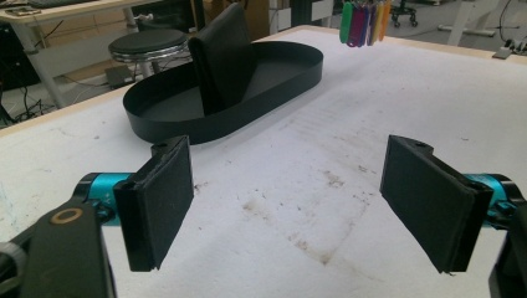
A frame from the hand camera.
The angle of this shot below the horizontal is 37°.
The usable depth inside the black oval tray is 29mm.
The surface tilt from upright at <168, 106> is 88°.
